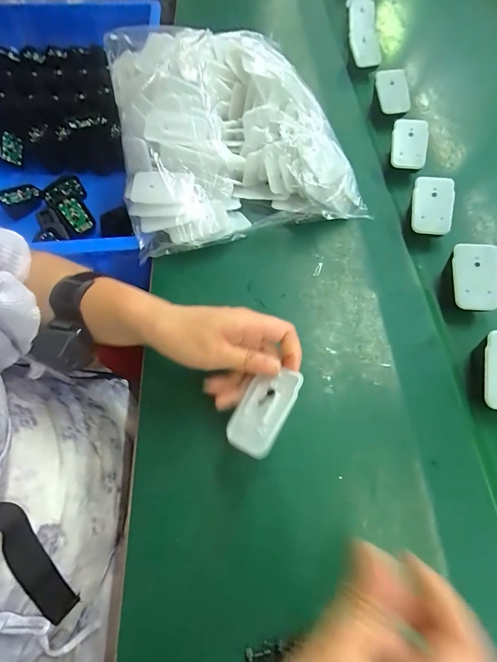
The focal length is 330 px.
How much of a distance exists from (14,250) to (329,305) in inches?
11.97

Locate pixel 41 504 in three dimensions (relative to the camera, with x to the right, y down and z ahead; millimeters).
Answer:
(-174, 146, 279)

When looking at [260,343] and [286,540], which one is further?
[286,540]

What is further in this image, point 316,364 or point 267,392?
point 316,364

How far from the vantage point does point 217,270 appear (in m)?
0.38

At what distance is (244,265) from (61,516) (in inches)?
11.83

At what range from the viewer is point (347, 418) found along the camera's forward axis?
314 millimetres

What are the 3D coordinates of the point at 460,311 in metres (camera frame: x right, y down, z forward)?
(0.220, -0.020, 0.345)

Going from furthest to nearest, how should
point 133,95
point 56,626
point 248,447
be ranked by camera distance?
point 133,95 → point 56,626 → point 248,447

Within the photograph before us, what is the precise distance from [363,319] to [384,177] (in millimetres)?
229

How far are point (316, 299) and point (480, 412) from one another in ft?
0.61

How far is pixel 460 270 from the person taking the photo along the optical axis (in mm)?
330

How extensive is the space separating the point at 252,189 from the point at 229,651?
45.8 cm

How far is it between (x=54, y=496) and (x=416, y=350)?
0.36 m

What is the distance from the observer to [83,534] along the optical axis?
30.4cm

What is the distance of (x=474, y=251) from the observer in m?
0.33

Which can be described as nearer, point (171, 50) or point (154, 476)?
point (154, 476)

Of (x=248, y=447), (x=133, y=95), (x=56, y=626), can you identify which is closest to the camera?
(x=248, y=447)

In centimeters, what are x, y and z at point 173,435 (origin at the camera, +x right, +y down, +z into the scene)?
(-7.5, 10.6, 33.4)

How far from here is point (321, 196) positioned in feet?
1.18

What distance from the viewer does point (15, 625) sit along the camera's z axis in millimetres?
253

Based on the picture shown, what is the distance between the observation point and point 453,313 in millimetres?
350

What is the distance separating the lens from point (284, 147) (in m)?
0.35
